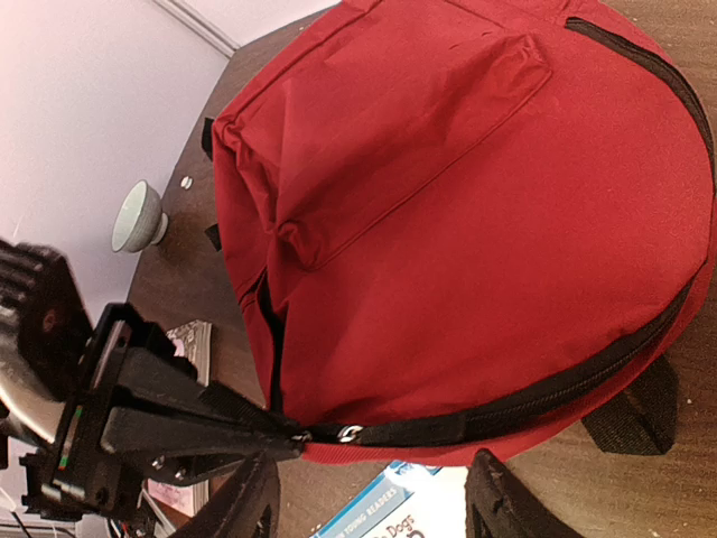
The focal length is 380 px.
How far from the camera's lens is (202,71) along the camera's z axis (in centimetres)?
63.4

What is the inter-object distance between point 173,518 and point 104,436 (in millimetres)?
314

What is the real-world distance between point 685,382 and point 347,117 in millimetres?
269

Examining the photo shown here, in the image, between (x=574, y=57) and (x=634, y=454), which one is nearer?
(x=634, y=454)

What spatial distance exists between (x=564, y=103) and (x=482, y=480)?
0.701ft

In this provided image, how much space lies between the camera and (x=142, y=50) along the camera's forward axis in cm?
53.0

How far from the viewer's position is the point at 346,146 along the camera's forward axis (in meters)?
0.243

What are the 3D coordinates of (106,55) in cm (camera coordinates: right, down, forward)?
(-44.4, -36.4, 48.1)

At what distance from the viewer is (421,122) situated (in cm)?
23.2

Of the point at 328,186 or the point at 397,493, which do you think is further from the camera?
the point at 328,186

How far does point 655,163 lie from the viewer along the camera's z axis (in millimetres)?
152

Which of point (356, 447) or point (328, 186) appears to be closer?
point (356, 447)

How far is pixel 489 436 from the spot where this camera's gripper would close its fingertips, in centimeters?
5.7

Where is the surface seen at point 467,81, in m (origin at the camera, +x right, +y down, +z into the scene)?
(0.069, -0.123, 0.226)

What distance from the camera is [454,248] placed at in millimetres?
196

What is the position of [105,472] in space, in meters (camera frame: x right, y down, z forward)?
(-0.102, 0.081, 0.111)

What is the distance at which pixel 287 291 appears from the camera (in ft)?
0.807

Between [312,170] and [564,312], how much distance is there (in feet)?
0.588

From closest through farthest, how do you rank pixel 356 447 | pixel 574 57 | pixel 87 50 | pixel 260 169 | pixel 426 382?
1. pixel 356 447
2. pixel 426 382
3. pixel 574 57
4. pixel 260 169
5. pixel 87 50

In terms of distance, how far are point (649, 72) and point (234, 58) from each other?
2.174 ft

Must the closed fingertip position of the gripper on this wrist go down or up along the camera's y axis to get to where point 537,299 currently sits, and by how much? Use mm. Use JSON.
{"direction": "up", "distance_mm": 39}

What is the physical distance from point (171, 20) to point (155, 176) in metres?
0.310

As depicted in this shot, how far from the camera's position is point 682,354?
146 millimetres

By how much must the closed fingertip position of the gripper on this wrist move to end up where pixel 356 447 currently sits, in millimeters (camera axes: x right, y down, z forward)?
(-4, 16, 44)

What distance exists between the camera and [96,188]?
1.704 ft

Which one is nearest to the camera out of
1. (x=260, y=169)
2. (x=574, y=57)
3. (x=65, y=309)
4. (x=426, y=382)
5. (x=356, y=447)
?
(x=65, y=309)

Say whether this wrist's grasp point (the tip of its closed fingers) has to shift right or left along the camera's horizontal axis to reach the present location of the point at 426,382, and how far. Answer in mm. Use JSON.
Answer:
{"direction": "right", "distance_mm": 27}
